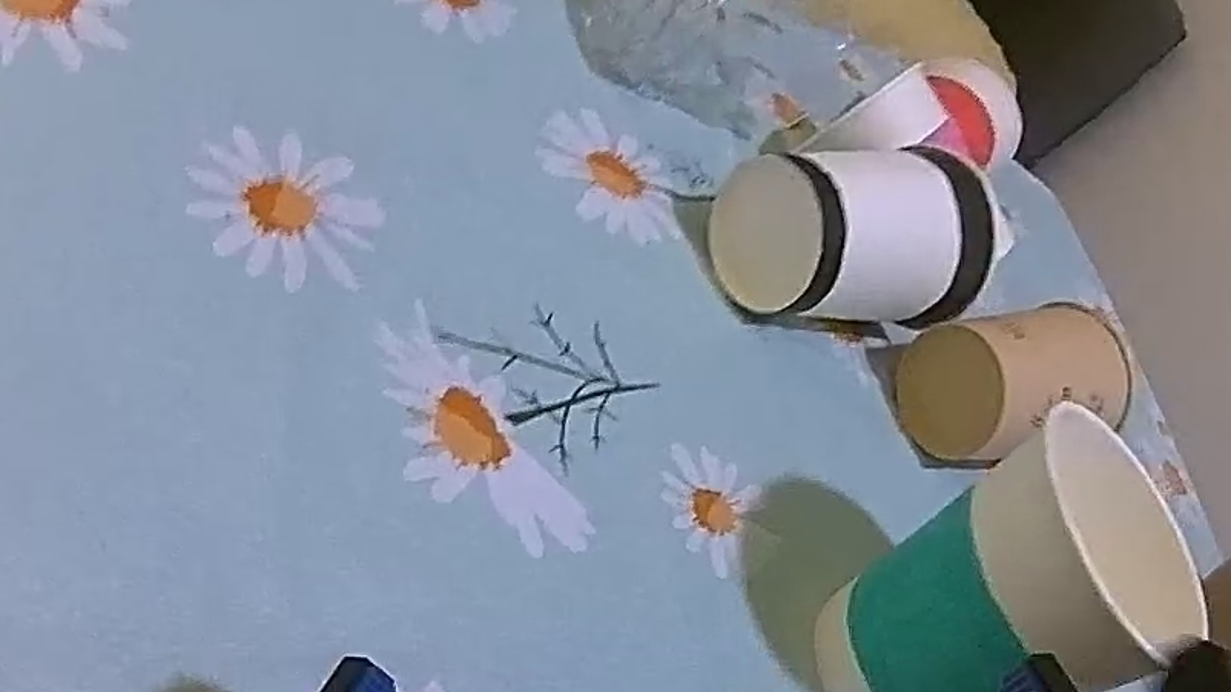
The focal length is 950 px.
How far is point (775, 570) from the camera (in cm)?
27.1
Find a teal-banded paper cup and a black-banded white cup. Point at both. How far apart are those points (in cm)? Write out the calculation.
Teal-banded paper cup: pixel (1069, 559), depth ≈ 19.6 cm
Black-banded white cup: pixel (898, 240), depth ≈ 31.9 cm
Difference in the image plane ≈ 9.4 cm
Depth difference = 31.9 − 19.6 = 12.3 cm
Distance = √(difference in the image plane² + depth difference²) = √(9.4² + 12.3²) = 15.5 cm
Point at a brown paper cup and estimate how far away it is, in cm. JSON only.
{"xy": [975, 385], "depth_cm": 33.7}
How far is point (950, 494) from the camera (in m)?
0.36
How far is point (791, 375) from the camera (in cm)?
32.9
